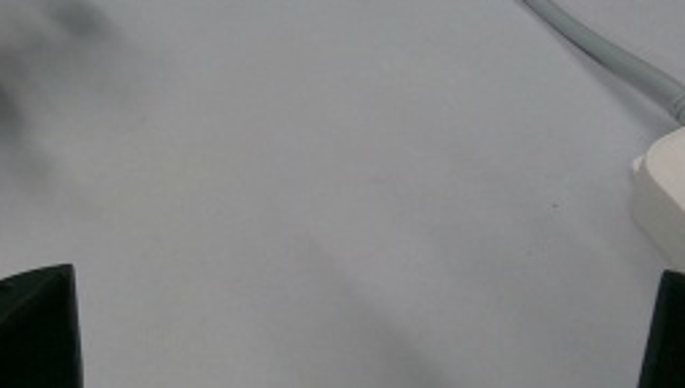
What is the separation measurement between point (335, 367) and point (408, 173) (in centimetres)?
8.4

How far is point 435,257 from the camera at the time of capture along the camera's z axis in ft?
0.715

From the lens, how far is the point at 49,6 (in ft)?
1.264

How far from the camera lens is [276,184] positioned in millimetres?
255

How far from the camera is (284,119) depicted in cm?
27.6

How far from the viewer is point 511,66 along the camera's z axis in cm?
26.1

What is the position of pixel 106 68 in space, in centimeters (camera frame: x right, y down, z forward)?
(-13.6, -7.2, 33.2)

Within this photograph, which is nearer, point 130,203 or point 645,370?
point 645,370

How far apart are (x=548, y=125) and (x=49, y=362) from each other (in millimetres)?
207

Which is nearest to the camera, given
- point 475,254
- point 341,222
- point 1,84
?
point 475,254

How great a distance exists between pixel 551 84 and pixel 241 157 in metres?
0.136

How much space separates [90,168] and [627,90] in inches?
9.63

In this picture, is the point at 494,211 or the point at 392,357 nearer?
the point at 392,357

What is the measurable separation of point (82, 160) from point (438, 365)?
0.208 m

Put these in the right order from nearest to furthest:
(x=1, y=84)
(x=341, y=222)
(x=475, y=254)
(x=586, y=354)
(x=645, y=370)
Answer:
(x=645, y=370)
(x=586, y=354)
(x=475, y=254)
(x=341, y=222)
(x=1, y=84)

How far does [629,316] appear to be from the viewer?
19.0 cm

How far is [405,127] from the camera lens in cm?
25.5

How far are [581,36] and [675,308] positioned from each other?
7.52 inches

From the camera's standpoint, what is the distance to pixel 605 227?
0.209 m

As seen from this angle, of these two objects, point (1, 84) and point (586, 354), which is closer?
point (586, 354)

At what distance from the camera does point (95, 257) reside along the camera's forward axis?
0.257 m

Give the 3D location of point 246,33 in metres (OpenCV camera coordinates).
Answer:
(-0.052, -0.086, 0.318)

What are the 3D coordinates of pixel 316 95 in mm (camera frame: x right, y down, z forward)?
(-13, -46, 279)
